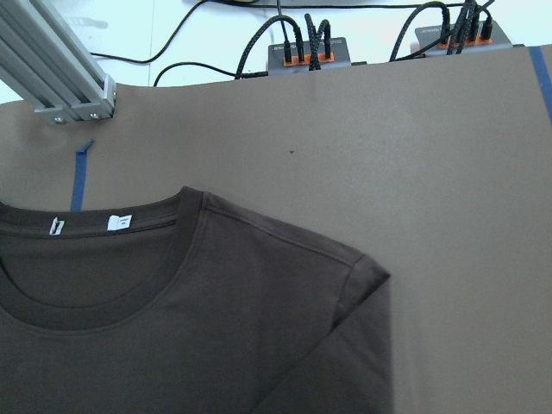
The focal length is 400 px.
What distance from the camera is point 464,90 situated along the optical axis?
1.116ft

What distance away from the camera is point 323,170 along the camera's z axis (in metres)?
0.328

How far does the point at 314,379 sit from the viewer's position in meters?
0.276

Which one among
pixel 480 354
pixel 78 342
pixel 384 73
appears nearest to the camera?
pixel 480 354

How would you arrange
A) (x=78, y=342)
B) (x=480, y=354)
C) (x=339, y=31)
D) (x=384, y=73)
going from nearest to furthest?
(x=480, y=354), (x=78, y=342), (x=384, y=73), (x=339, y=31)

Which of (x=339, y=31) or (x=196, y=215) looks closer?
(x=196, y=215)

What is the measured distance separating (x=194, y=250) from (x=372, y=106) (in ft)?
0.632

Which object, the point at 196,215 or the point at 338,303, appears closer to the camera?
the point at 338,303

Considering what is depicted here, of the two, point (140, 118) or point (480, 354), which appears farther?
point (140, 118)

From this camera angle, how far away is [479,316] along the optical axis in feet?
0.915

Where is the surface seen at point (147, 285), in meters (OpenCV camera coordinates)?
(-0.100, 0.062, 0.310)

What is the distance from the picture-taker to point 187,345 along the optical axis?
0.292 metres

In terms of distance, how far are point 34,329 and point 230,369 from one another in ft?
0.515

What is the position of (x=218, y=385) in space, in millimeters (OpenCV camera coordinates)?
(-41, 126, 281)

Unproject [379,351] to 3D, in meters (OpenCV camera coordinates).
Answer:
(0.071, 0.102, 0.278)

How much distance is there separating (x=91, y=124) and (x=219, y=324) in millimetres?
218

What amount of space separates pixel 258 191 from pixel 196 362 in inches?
5.42

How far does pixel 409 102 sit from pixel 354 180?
0.087 m

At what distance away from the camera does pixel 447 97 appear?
339 mm

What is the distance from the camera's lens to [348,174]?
32.5cm

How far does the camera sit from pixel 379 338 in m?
0.280

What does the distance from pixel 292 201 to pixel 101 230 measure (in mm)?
159

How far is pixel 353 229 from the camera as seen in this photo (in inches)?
12.17
